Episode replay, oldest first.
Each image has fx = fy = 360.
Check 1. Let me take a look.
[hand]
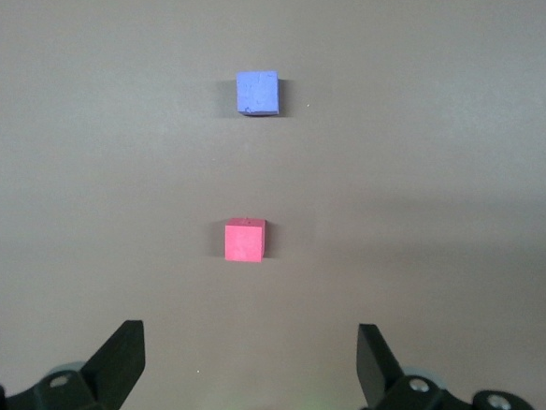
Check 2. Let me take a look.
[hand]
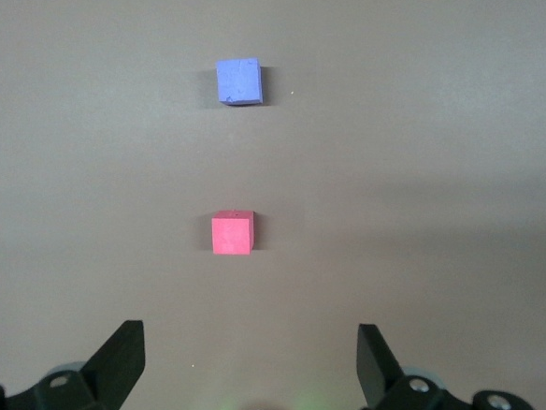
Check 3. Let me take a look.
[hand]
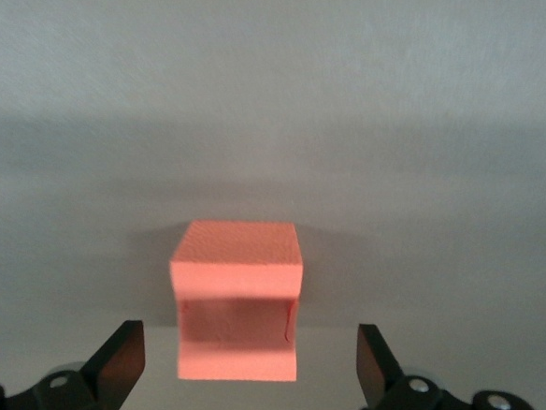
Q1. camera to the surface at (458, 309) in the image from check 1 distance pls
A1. 643 millimetres

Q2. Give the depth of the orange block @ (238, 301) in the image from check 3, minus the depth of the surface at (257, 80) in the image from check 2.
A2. -374 millimetres

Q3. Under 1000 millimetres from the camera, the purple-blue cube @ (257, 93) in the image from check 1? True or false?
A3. True

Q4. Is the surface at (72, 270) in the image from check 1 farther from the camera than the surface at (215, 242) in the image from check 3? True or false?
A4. True

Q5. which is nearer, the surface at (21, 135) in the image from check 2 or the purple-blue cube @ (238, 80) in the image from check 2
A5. The purple-blue cube @ (238, 80) in the image from check 2

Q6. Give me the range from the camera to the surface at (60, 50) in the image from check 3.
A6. 182 millimetres

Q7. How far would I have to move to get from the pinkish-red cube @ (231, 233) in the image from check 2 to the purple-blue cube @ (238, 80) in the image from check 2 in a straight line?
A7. 233 millimetres

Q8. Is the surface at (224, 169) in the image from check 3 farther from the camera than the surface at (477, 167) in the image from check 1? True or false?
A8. False

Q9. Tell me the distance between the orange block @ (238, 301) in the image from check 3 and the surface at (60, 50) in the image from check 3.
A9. 154 millimetres

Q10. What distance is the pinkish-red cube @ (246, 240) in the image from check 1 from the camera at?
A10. 586 millimetres

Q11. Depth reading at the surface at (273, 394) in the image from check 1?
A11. 694 millimetres

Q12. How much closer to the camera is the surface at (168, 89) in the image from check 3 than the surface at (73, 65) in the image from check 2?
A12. 410 millimetres

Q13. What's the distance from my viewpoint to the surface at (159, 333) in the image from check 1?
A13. 687 millimetres

